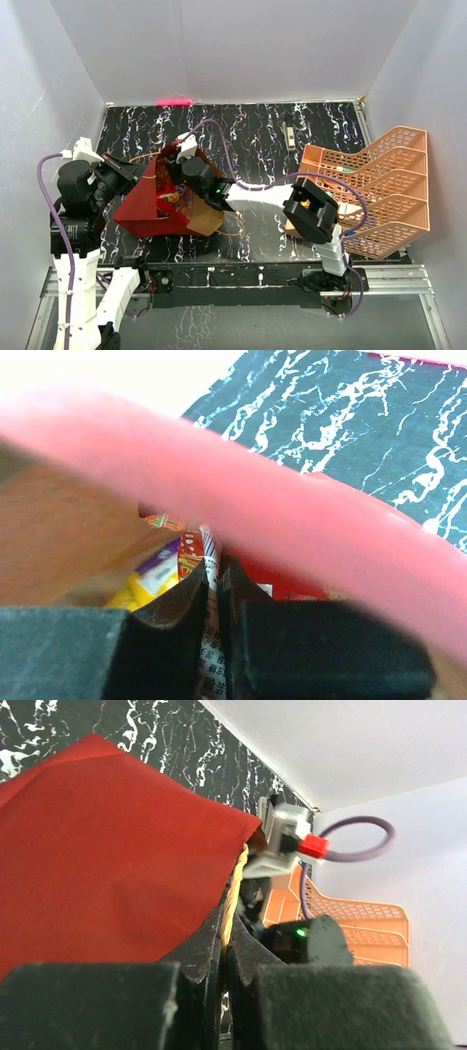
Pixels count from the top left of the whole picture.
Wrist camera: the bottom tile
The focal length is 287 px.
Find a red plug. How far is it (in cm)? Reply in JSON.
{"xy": [314, 845], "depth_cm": 21.5}
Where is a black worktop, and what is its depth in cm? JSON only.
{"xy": [174, 743], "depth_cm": 57.1}
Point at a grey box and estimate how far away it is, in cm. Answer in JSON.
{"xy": [281, 835], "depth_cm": 22.1}
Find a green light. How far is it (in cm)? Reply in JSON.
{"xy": [299, 932], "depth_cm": 23.3}
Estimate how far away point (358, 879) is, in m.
0.915
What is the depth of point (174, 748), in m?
0.570
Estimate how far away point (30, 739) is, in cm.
37.6
